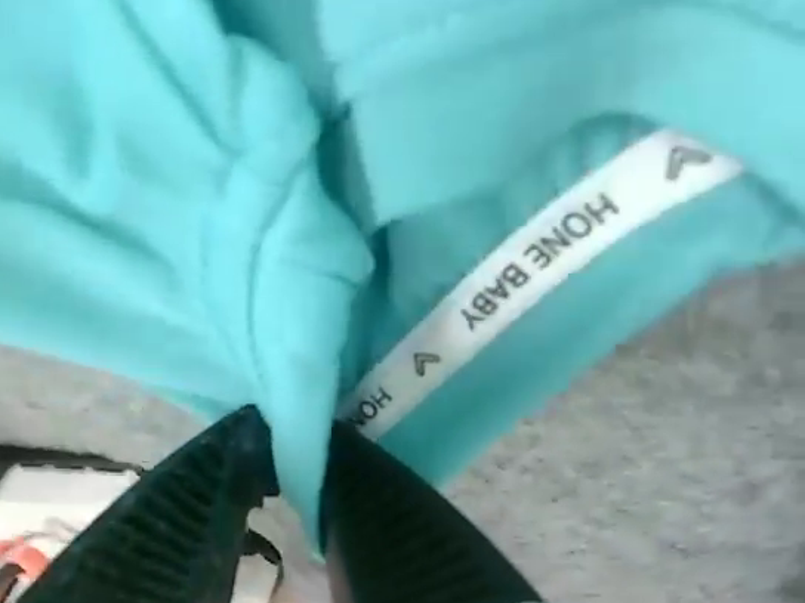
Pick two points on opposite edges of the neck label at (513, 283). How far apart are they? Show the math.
True size ~ 7.5 cm
Edge pixels: (341, 409), (702, 146)
Size in pixels = sqrt((702 - 341)**2 + (409 - 146)**2) = 447 px
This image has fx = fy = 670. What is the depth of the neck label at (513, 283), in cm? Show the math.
Depth = focal length * true size / size in pixels = 670 * 7.5 / 447 = 11.2 cm
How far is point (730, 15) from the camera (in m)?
0.086
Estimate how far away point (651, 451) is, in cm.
15.0
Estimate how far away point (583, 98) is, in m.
0.096
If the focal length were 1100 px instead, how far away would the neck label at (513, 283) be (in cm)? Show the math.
Depth = focal length * true size / size in pixels = 1100 * 7.5 / 447 = 18.5 cm
